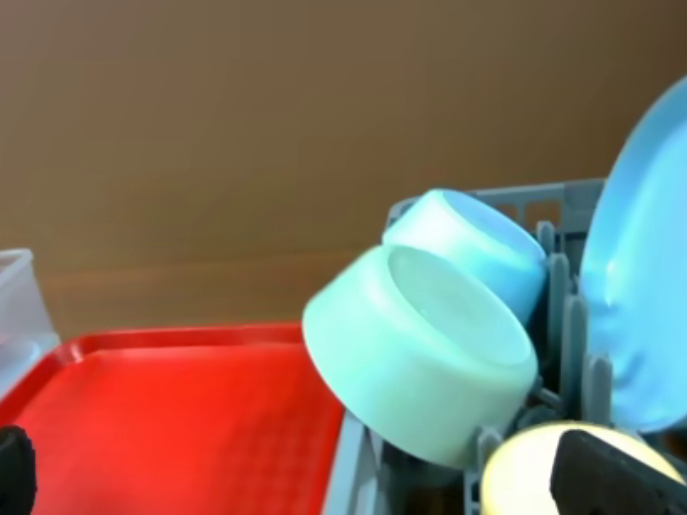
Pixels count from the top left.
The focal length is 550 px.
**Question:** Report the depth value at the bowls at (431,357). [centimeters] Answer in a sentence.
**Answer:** In this image, the depth of the bowls at (431,357) is roughly 22.7 centimeters.

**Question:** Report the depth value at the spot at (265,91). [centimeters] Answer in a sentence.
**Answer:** In this image, the depth of the spot at (265,91) is roughly 57.8 centimeters.

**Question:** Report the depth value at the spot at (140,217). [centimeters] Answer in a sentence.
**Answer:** In this image, the depth of the spot at (140,217) is roughly 66.1 centimeters.

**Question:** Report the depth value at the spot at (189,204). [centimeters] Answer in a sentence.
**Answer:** In this image, the depth of the spot at (189,204) is roughly 64.6 centimeters.

